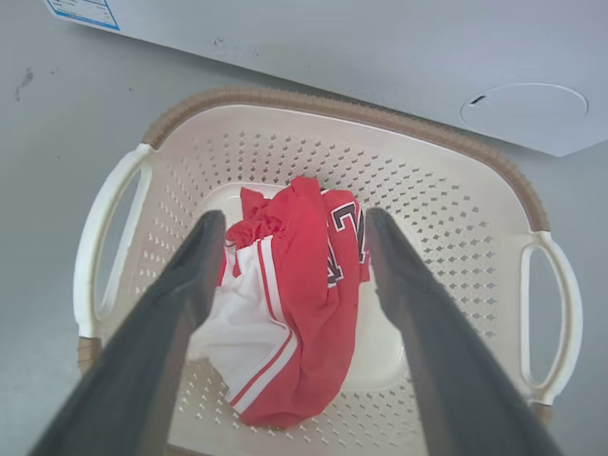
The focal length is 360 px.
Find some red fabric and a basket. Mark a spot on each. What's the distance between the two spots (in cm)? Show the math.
Red fabric: pixel (293, 218), depth ~ 31.9 cm
Basket: pixel (248, 138), depth ~ 30.1 cm
Gap across the image ~ 7.7 cm
Depth gap = 31.9 - 30.1 = 1.8 cm
Straight-line distance = sqrt(gap across the image**2 + depth gap**2) = sqrt(7.7**2 + 1.8**2) = 7.9 cm
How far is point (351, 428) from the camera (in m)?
0.28
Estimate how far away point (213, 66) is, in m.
0.41
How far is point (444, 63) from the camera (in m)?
0.32
